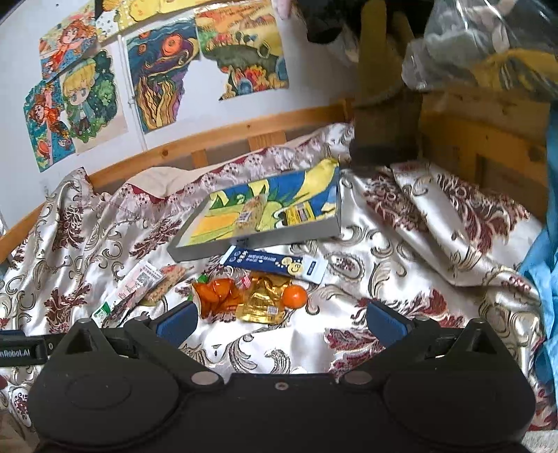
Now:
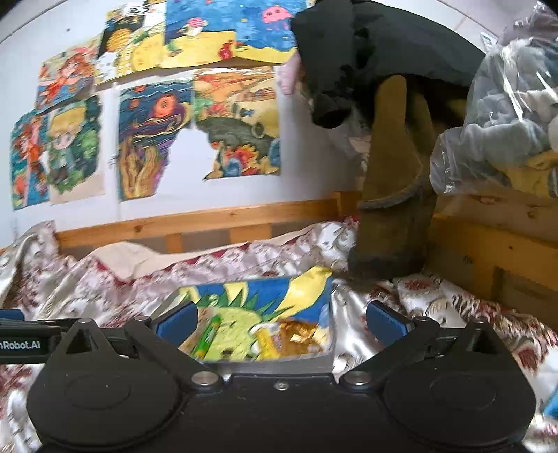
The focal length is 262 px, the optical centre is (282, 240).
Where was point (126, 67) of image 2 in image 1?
[127, 19]
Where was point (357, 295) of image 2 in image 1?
[361, 179]
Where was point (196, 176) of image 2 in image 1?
[212, 99]
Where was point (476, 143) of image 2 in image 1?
[434, 49]
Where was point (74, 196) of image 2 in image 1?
[99, 140]
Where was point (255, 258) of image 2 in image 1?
[273, 159]
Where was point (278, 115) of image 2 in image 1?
[279, 36]
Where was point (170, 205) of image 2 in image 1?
[191, 127]
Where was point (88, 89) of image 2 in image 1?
[94, 47]
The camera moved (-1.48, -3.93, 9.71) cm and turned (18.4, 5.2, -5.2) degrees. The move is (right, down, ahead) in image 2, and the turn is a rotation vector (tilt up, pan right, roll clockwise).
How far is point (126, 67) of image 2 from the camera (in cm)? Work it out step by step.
Match in image 1: (127, 19)
Lens distortion: too large to triangulate
Depth ≈ 60.1 cm
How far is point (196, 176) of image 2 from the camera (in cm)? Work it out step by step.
Match in image 1: (212, 99)
Lens distortion: too large to triangulate
Depth ≈ 75.0 cm
